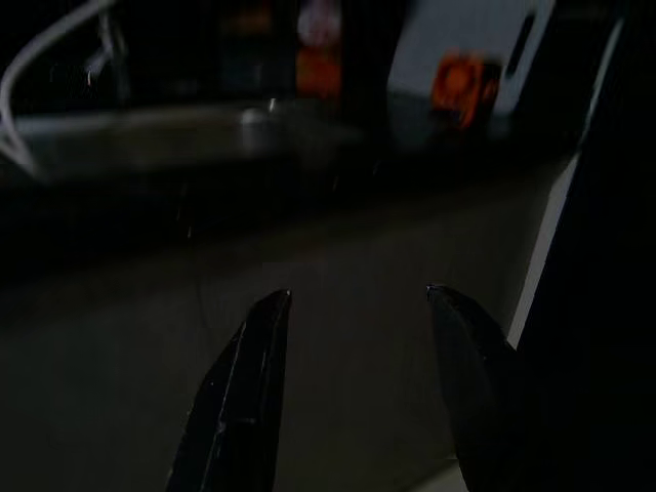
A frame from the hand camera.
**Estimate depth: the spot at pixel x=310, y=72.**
Approximately 78 centimetres

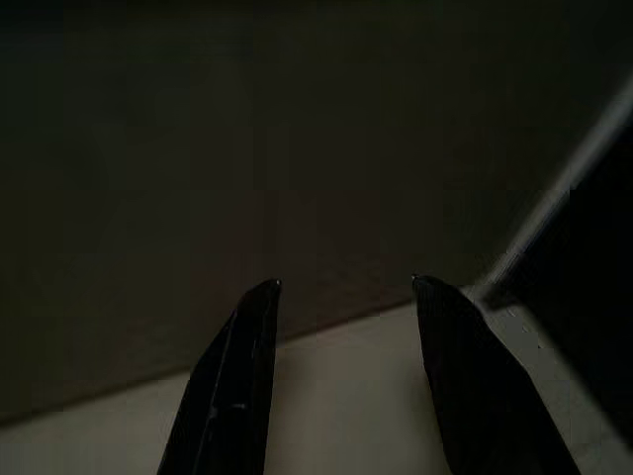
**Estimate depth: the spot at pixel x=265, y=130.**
Approximately 42 centimetres

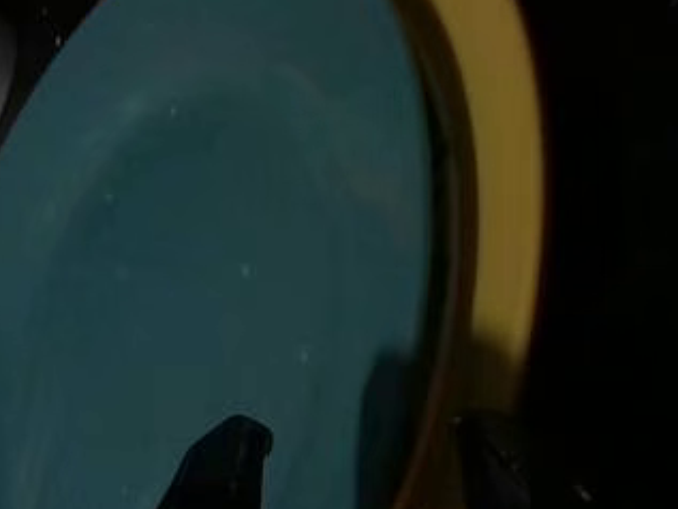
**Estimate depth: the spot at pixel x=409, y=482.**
Approximately 12 centimetres

